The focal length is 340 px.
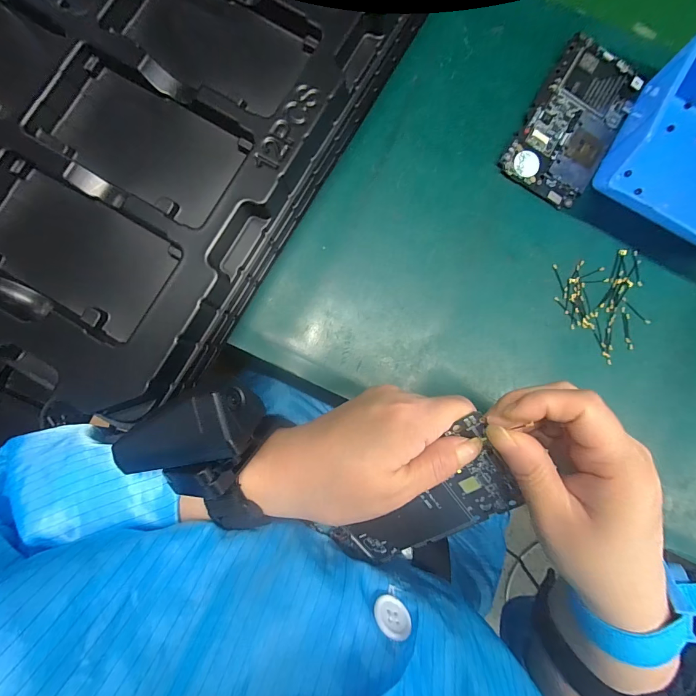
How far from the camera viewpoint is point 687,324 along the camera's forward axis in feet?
0.865

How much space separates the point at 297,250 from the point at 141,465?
17.4cm

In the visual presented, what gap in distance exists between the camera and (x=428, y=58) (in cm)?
27.6

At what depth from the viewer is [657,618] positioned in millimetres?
159

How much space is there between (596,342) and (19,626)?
0.341 meters

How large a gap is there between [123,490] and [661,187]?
1.372 ft

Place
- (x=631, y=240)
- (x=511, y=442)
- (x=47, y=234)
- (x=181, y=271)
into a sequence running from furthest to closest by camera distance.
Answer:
(x=631, y=240), (x=47, y=234), (x=181, y=271), (x=511, y=442)

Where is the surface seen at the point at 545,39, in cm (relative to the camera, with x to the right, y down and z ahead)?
(15.8, -24.7, 27.6)

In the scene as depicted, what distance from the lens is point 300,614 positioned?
0.500 ft

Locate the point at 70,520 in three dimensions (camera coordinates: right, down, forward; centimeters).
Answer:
(-13.7, 8.5, 17.0)

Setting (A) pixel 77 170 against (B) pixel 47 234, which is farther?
(B) pixel 47 234

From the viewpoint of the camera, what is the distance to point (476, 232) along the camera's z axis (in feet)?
0.867

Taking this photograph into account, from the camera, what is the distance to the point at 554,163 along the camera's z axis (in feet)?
0.867

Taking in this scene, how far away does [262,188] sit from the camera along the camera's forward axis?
21.2 centimetres

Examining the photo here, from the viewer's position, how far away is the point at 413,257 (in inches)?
10.35

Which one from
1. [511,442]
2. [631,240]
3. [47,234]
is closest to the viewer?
[511,442]

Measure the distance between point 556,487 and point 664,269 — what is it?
21.8 centimetres

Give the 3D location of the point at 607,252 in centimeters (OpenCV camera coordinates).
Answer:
(20.0, -7.4, 26.5)

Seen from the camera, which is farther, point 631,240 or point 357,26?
point 631,240

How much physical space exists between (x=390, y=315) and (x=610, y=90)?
24.8 cm

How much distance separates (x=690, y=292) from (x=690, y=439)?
0.367 feet

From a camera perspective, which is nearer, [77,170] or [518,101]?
[77,170]

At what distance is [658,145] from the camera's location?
269mm
